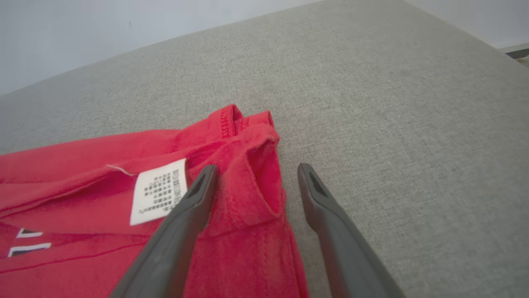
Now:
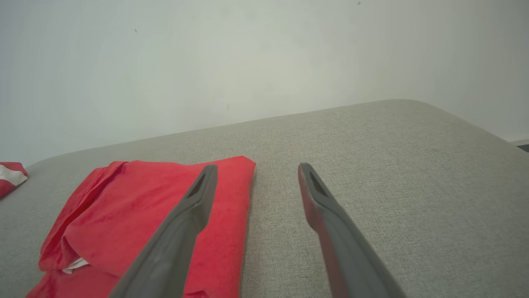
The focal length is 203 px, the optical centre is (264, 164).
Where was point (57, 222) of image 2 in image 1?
out of view
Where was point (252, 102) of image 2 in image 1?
[160, 14]
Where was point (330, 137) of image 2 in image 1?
[246, 62]
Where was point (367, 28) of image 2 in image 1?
out of view
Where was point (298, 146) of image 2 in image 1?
[192, 83]
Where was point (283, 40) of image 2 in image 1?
out of view
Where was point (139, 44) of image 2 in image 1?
out of view
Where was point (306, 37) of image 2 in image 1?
out of view
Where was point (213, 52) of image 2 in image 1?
out of view
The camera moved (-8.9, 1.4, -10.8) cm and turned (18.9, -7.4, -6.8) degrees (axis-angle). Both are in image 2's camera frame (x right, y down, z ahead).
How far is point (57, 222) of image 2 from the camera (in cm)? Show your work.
In image 1: out of view, so can't triangulate
Depth ≈ 21.3 cm
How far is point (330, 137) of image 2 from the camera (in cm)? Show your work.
In image 1: (246, 62)
Lens distortion: small
Corrected for the turn = (246, 62) rotated by (-18.9, 7.4, 6.8) degrees = (280, 136)
Disparity in x = 280 − 330 = -50 px
Pixels from centre = 280 − 264 = 16 px
Depth = (focal length × move right − pixels from centre × move ahead) ÷ disparity = (203 × (-8.9) − 16 × (-10.8)) ÷ (-50) = (-1806.7 − (-172.8)) ÷ (-50) = -1633.9 ÷ (-50) = 32.7 cm
